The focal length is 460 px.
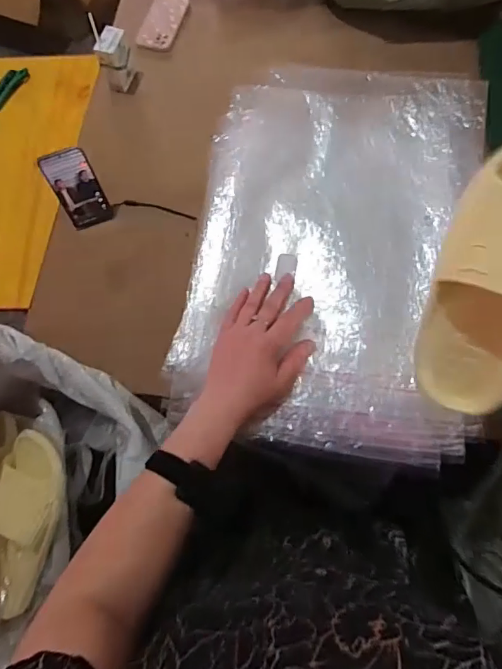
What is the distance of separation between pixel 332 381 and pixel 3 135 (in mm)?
858

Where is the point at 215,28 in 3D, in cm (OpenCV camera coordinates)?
(-8.0, -70.2, 94.7)

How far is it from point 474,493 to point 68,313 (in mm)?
756

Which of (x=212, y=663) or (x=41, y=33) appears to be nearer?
(x=212, y=663)

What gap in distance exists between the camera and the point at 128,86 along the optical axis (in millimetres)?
900

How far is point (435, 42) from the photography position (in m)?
0.979

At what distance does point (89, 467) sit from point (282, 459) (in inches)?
14.97

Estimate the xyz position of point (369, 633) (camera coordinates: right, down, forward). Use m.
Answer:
(0.064, 0.158, 0.285)

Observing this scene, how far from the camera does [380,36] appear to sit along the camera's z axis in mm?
997

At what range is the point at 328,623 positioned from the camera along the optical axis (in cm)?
28.8

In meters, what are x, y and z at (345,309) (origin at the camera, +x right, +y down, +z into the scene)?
(0.111, -0.034, 0.545)

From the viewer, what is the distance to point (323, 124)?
1.902 feet

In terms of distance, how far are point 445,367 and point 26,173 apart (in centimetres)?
87.7

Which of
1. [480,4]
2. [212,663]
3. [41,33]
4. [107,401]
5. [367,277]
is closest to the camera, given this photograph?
[212,663]

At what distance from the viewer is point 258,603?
29.2 cm

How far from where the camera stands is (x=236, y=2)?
3.184 ft

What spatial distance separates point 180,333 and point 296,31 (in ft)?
2.819

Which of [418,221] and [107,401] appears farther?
[107,401]

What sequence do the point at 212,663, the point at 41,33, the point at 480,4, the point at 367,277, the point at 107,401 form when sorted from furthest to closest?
the point at 41,33 → the point at 480,4 → the point at 107,401 → the point at 367,277 → the point at 212,663

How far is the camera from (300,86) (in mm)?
591

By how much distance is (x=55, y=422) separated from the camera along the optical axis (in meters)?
0.769

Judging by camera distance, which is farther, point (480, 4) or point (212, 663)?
point (480, 4)

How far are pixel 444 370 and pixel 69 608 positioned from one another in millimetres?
360
